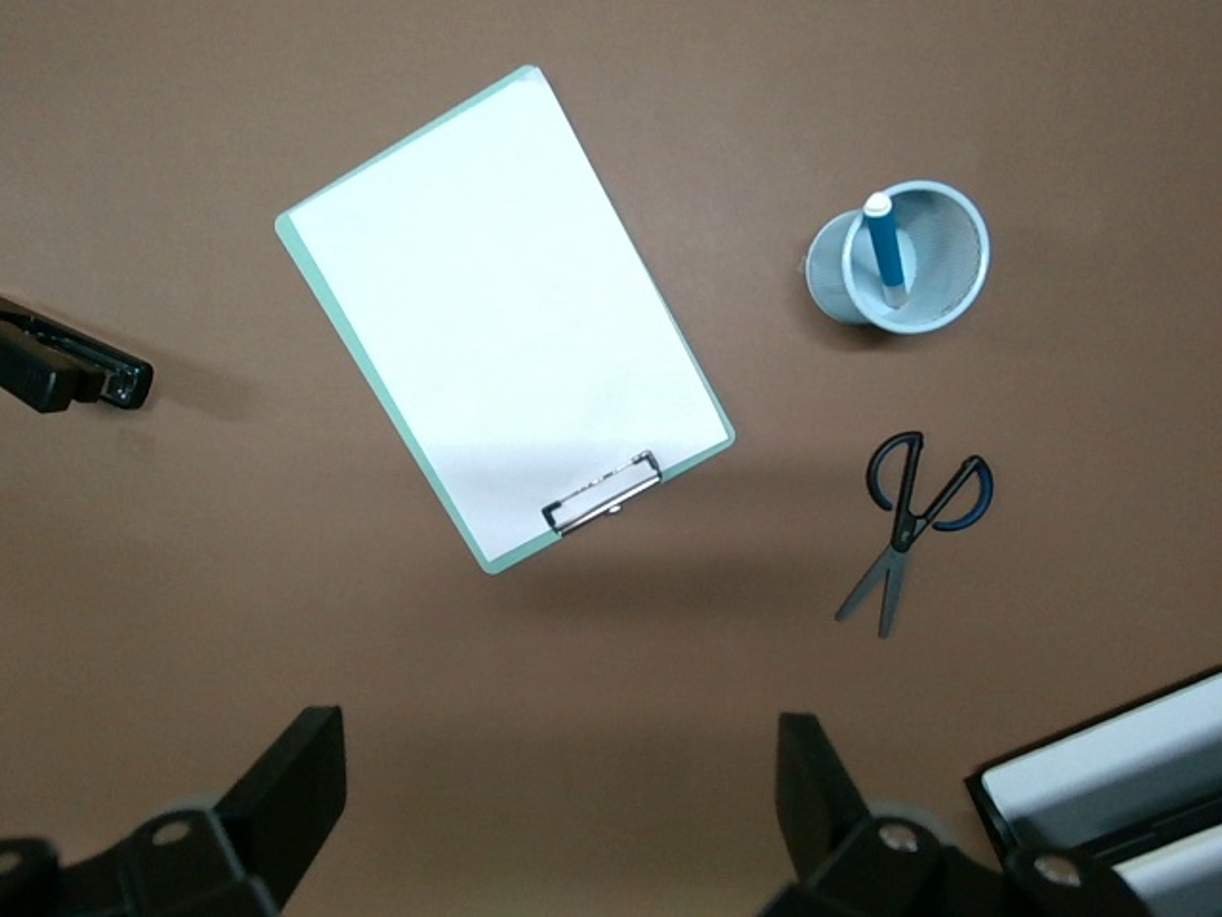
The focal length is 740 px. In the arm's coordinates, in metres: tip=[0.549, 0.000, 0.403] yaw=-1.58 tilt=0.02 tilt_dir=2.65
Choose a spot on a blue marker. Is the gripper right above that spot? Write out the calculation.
Blue marker: at (881, 218)
Spot straight below the gripper: (602, 468)
Error right in the picture ≈ 0.167 m
Error up in the picture ≈ 0.160 m
Picture right, in the arm's axes = (cos(yaw), sin(yaw)) = (cos(-1.58), sin(-1.58)) = (-0.009, -1.000)
Picture up, in the arm's axes = (-sin(yaw), cos(yaw)) = (1.000, -0.009)
Move = error right × picture right + error up × picture up = 0.167 × (-0.009, -1.000) + 0.160 × (1.000, -0.009) = (0.158, -0.168) m
Goal = tip + move = (0.549, 0.000) + (0.158, -0.168) = (0.707, -0.168) m
Length of the move = √(0.158² + (-0.168)²) = 0.231 m
Lined up (within 0.02 m)? 0.231 ≥ 0.02, so no
